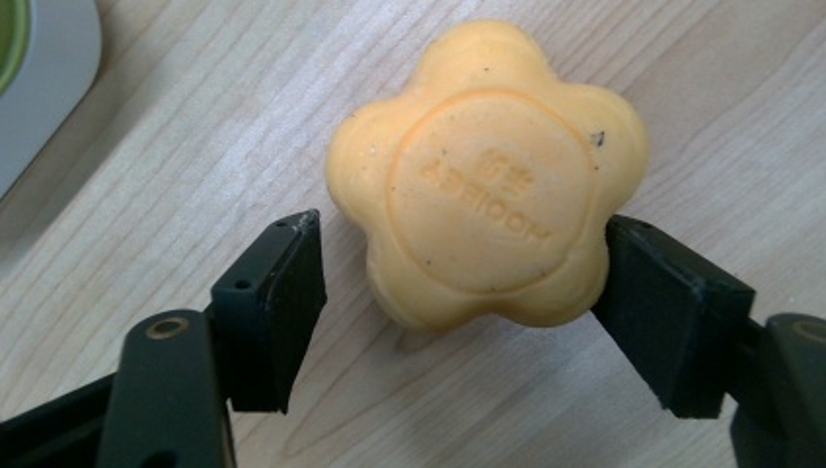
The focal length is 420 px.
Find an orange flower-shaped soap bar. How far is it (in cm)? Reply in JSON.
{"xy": [486, 168], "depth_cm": 6.7}
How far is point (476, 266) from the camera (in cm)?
7.8
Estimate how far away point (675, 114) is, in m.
0.106
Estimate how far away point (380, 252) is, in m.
0.073
